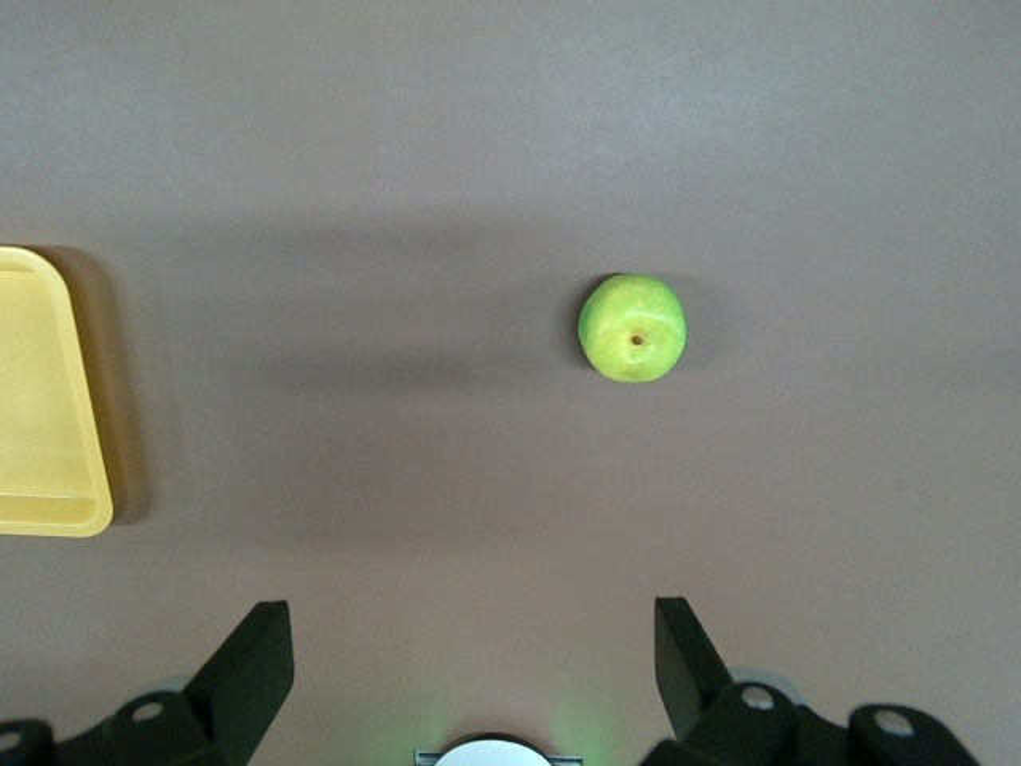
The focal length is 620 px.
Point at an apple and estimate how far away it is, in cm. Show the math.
Position in the image: (635, 327)
Edge pixels: (578, 328), (686, 328)
Size in pixels = 686 − 578 = 108 px
Real size ≈ 7.9 cm
Depth = focal length × real size / size in pixels = 620 × 7.9 / 108 = 45.4 cm
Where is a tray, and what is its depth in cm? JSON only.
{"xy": [50, 398], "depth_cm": 54.5}
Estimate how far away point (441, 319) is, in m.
0.512
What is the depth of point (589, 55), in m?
0.440
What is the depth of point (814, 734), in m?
0.101
